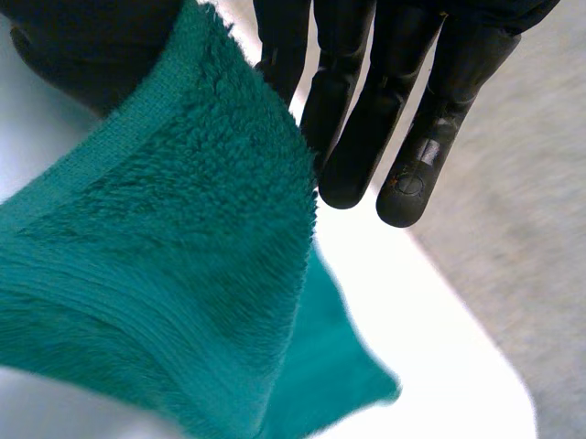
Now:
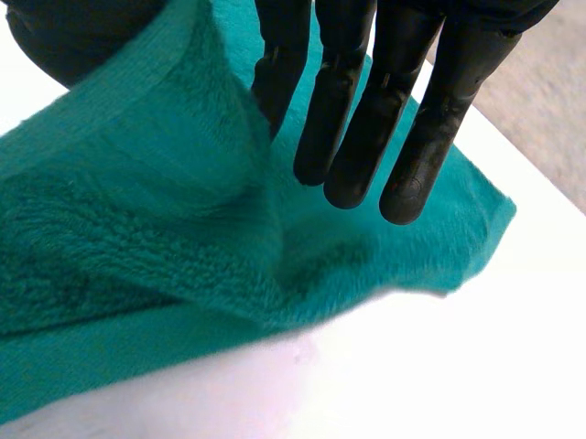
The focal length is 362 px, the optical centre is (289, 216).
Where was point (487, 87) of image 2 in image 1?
hidden
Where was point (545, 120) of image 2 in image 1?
[442, 233]
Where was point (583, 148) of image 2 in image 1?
[467, 259]
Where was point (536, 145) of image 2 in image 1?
[436, 251]
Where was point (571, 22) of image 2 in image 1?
[459, 169]
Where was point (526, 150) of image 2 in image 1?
[429, 253]
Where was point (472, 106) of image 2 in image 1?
hidden
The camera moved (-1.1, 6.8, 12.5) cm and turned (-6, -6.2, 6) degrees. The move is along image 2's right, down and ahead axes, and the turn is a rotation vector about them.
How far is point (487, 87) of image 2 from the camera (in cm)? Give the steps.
Match in image 1: hidden, so can't triangulate
Estimated depth ≈ 54.0 cm
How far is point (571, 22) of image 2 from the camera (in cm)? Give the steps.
Match in image 1: (459, 169)
Lens distortion: small
Without the rotation = (459, 169) rotated by (6, 6.2, -6) degrees = (506, 104)
Parallax in y = 104 − 22 = 82 px
Pixels from centre = 104 − 216 = -112 px
Depth = (focal length × move down − pixels from centre × move ahead) / parallax = (362 × 6.8 − (-112) × 12.5) / 82 = (2461.6 − (-1400)) / 82 = 3861.6 / 82 = 47.1 cm
